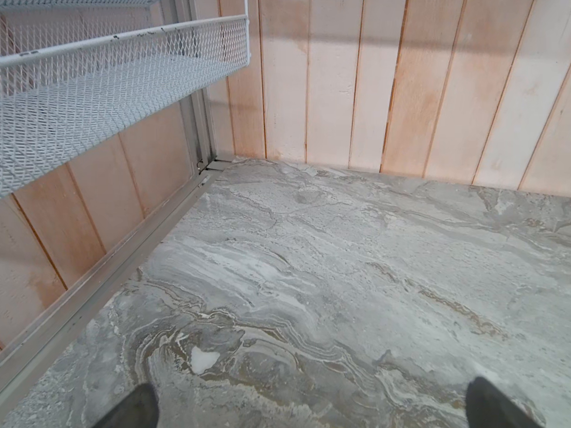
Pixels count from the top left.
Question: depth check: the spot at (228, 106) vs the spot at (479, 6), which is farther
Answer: spot at (228, 106)

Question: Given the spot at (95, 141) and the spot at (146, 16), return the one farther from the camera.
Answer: spot at (146, 16)

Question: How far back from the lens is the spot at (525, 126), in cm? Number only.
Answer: 38.2

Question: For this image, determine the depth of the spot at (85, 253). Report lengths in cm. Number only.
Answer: 33.6

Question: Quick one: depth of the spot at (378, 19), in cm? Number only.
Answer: 37.4

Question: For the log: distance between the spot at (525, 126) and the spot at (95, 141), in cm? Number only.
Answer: 46.9

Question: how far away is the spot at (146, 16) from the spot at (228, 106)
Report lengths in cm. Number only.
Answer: 14.8

